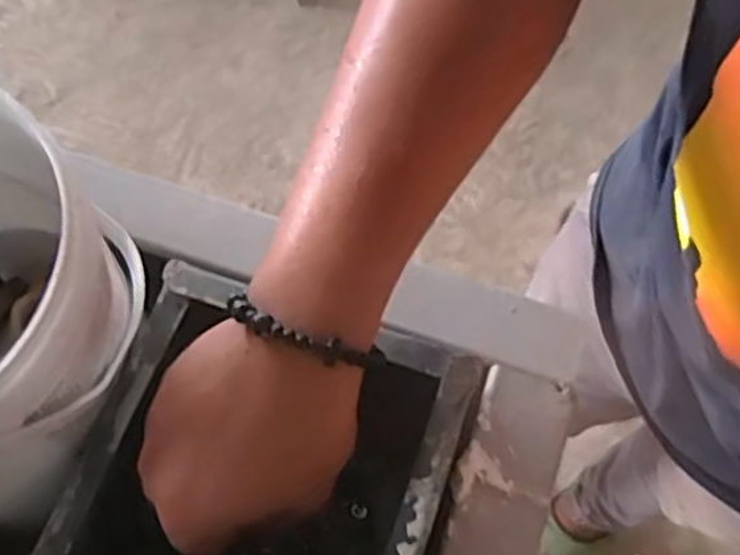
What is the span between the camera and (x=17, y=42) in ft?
5.72

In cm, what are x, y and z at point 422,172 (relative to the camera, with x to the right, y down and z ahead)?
(2.1, -4.2, 32.2)

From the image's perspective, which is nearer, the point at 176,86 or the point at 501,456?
the point at 501,456

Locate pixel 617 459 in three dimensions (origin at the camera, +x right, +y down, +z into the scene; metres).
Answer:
(0.349, 0.258, 1.077)

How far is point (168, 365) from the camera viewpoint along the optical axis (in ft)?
1.17

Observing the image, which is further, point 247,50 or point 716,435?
point 247,50

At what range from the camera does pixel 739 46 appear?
0.31 metres

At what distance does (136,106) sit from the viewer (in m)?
1.66

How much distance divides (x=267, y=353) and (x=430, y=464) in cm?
9.0

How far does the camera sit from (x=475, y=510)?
356 mm

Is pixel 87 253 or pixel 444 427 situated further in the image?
pixel 444 427

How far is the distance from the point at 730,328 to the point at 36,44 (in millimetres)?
1722

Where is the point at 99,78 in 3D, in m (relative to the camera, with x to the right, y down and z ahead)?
(-0.579, -0.421, 1.679)

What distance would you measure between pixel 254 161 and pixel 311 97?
0.20m

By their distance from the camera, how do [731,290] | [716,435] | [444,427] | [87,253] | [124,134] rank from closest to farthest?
1. [87,253]
2. [444,427]
3. [731,290]
4. [716,435]
5. [124,134]

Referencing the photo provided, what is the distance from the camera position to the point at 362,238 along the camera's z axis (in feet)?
1.00

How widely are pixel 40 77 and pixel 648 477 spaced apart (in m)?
1.45

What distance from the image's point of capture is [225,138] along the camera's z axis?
163.3cm

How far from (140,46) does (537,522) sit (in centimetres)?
160.7

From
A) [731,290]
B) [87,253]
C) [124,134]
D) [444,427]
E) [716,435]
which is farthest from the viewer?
[124,134]

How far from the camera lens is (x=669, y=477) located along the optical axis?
0.83m

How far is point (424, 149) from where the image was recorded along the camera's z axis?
321mm

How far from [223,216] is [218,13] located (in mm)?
1488
